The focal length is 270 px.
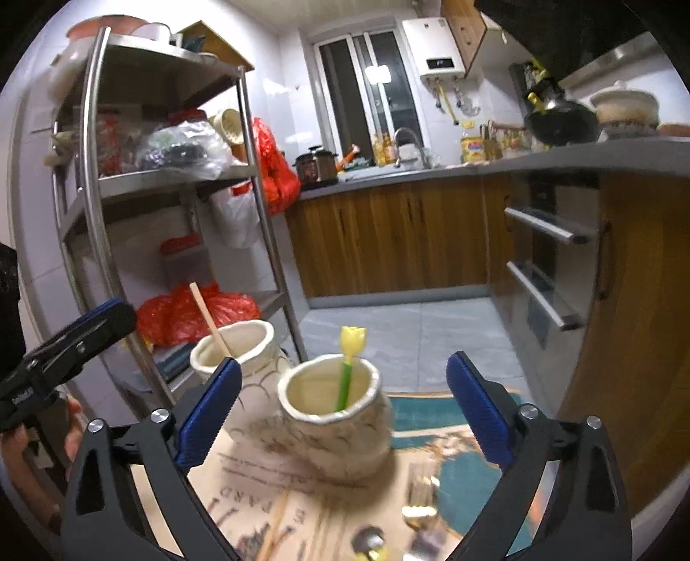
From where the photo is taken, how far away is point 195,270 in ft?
2.554

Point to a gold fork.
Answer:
[421,492]

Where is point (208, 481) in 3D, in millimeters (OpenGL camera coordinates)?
(-145, -208, -197)

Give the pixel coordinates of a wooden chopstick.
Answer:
(210, 320)

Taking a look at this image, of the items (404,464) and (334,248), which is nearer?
(404,464)

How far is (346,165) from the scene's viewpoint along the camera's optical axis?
6.596 ft

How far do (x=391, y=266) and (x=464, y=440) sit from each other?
4.611 ft

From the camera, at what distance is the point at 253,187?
2.522 ft

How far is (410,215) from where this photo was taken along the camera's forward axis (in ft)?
4.699

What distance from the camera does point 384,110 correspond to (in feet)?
5.922

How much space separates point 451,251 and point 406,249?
0.871 ft

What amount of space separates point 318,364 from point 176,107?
1.108 m

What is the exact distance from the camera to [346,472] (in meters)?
0.177

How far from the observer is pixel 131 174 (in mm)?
346

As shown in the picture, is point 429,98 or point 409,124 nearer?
point 429,98

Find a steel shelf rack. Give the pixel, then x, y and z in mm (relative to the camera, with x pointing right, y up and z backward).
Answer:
(173,181), at (-369, 222, -449)

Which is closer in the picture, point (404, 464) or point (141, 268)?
point (404, 464)

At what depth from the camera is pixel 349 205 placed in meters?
1.504

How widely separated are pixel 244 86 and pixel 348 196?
2.994 feet

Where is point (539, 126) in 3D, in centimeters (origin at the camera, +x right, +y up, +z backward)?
(71.6, 58.7, -65.2)
